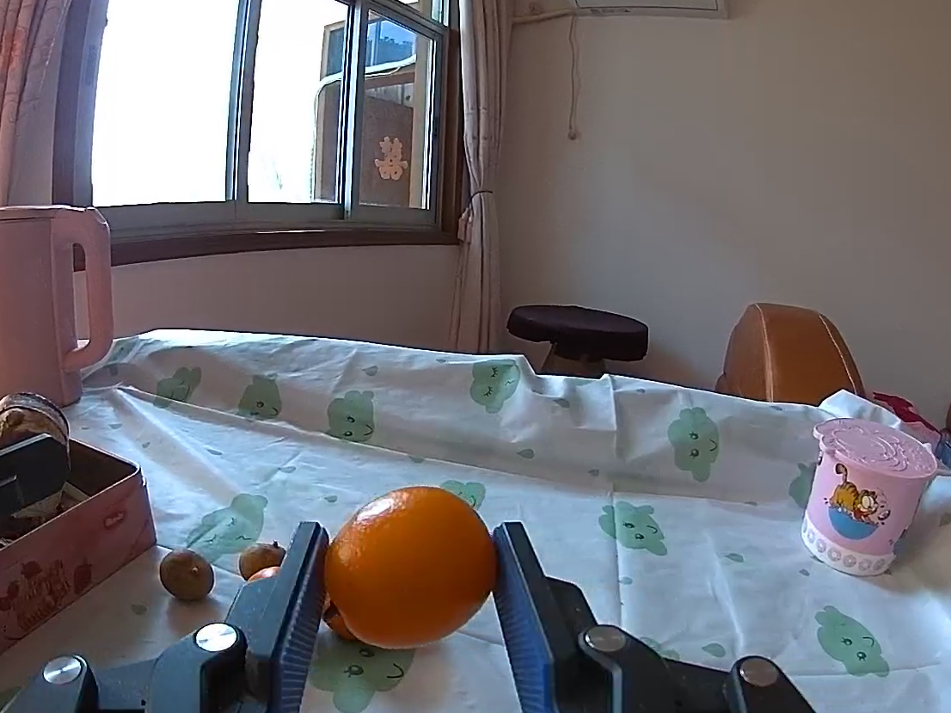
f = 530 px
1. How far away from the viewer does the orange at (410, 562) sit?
102 mm.
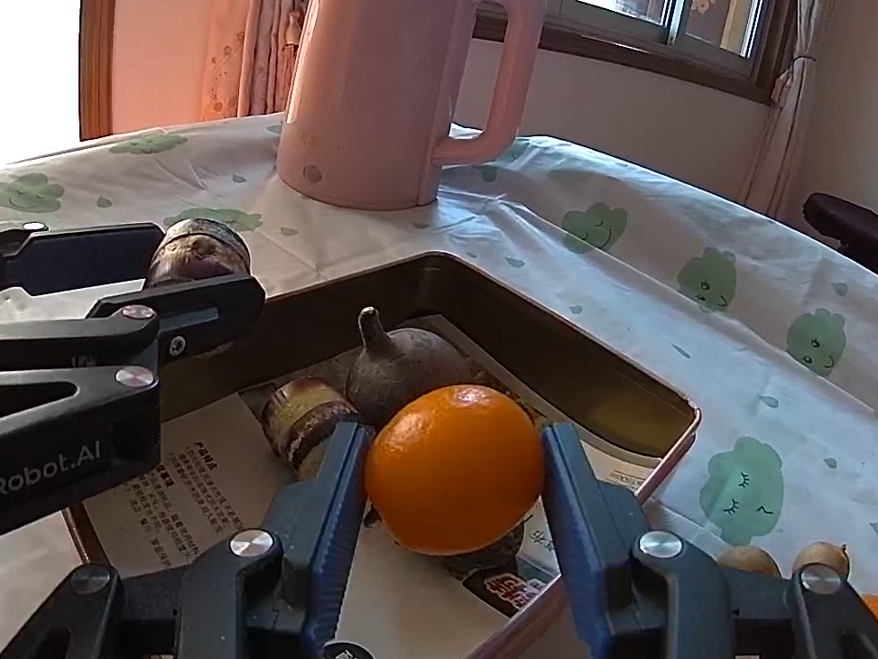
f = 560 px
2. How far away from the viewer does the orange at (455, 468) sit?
102 mm.
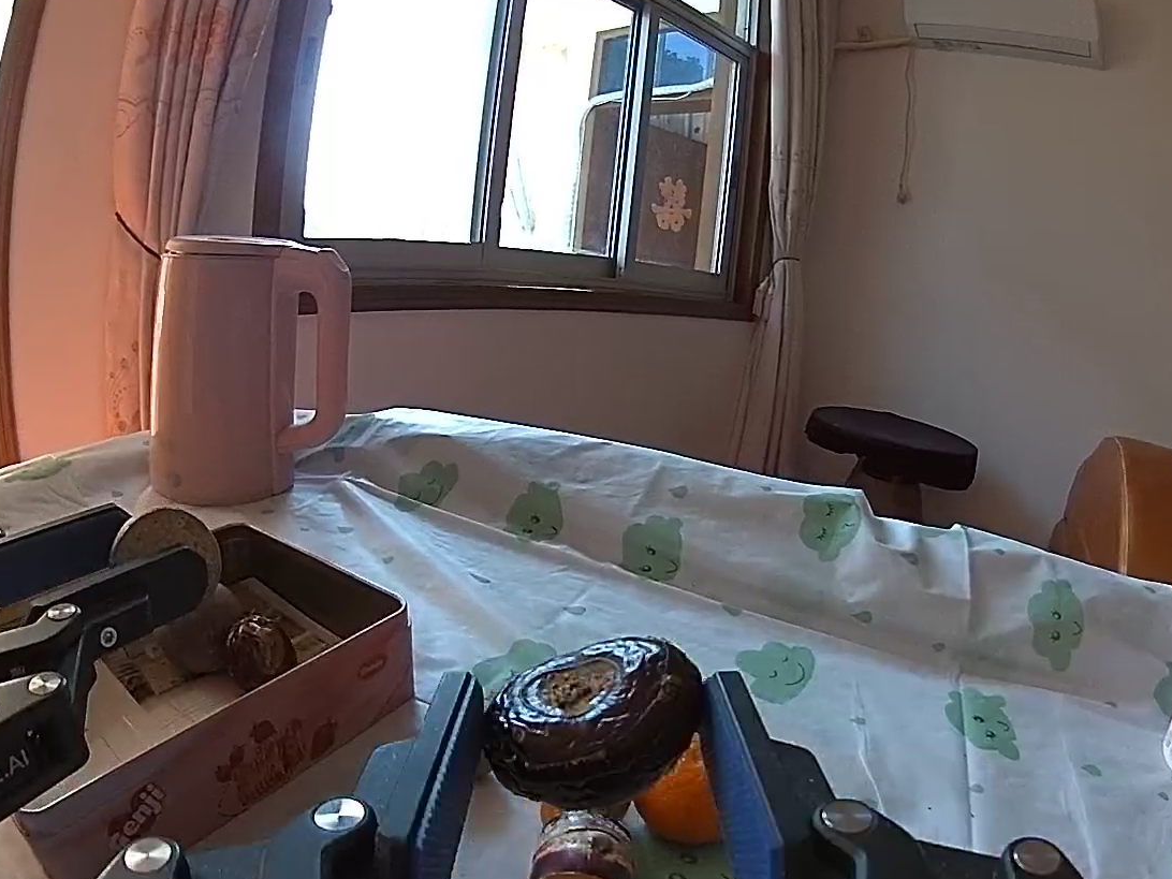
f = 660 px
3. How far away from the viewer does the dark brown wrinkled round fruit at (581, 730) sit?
105 mm.
